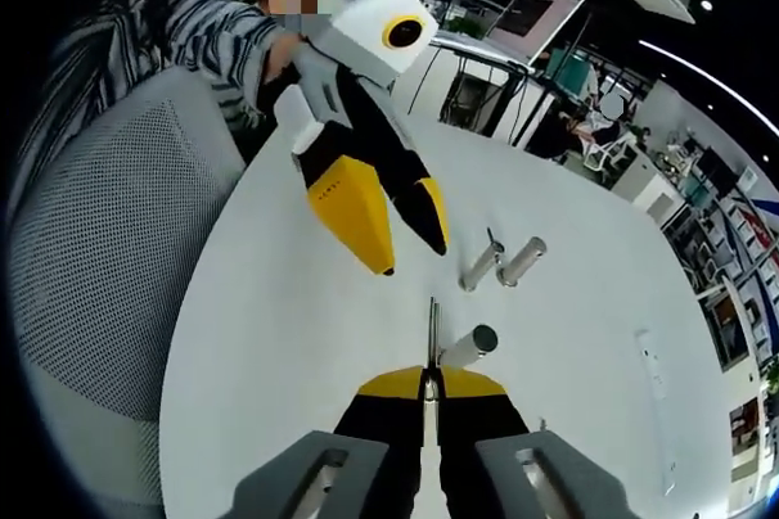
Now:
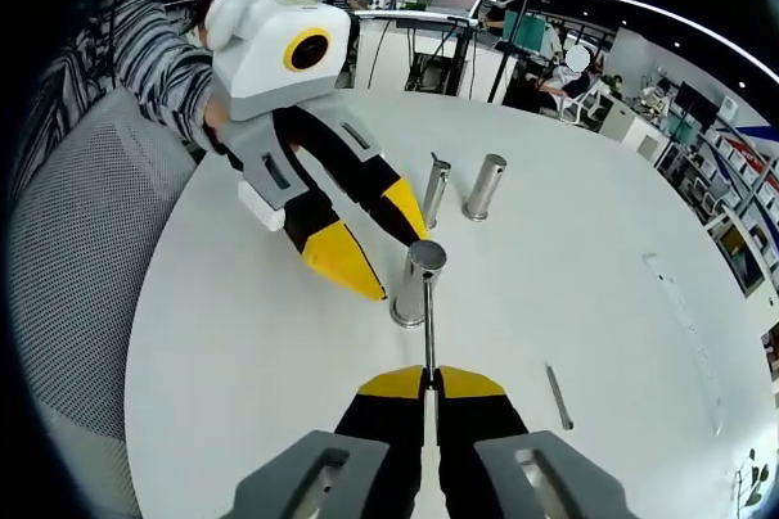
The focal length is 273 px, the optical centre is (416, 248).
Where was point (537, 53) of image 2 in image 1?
[576, 97]
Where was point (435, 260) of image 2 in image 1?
[488, 343]
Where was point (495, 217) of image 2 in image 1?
[521, 284]
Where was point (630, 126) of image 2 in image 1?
[649, 182]
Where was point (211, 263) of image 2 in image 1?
[266, 288]
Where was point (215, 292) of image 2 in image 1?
[271, 319]
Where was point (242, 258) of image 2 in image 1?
[299, 290]
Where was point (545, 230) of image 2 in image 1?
[559, 301]
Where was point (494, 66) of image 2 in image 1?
[532, 100]
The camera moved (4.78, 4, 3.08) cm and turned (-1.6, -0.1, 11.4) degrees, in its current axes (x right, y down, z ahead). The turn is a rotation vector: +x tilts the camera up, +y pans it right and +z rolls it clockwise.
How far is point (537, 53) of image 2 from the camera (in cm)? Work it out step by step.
Match in image 1: (576, 97)
Lens distortion: too large to triangulate
Depth ≈ 124.7 cm
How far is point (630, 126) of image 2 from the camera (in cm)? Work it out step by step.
Match in image 1: (649, 182)
Lens distortion: too large to triangulate
Depth ≈ 215.6 cm
